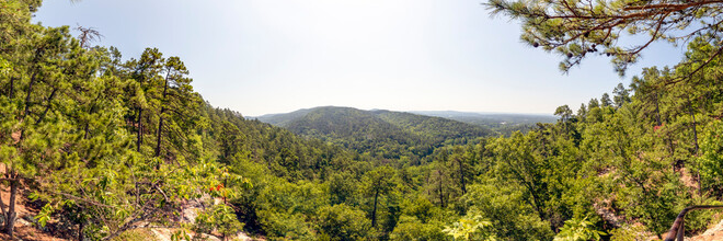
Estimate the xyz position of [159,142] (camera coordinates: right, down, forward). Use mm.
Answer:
(-10807, 1204, 14381)

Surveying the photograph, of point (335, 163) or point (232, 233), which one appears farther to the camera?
point (335, 163)

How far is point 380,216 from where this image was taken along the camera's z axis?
127 ft

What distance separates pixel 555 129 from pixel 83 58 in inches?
2268

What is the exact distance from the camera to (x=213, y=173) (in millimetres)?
5703

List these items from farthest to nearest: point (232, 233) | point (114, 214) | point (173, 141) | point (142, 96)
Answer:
point (232, 233) → point (173, 141) → point (142, 96) → point (114, 214)

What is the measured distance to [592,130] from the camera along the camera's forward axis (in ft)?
88.1

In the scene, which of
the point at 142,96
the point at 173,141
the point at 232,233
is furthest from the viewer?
the point at 232,233

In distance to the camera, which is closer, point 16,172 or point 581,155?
point 16,172

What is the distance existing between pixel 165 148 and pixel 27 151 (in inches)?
450

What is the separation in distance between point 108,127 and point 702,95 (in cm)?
3384

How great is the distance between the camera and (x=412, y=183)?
63282 mm

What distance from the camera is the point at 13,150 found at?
533cm

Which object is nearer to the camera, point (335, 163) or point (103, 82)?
point (103, 82)

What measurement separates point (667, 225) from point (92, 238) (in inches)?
875

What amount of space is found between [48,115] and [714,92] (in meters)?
35.9

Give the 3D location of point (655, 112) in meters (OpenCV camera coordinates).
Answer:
(30.23, -0.83, 29.55)

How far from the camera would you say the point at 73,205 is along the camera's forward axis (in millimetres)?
7549

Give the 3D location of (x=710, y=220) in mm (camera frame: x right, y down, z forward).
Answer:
(16433, 4745, 13597)

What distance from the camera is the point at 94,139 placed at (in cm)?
679

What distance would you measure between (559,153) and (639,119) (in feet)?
28.5

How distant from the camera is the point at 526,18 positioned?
19.1ft

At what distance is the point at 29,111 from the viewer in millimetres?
6911
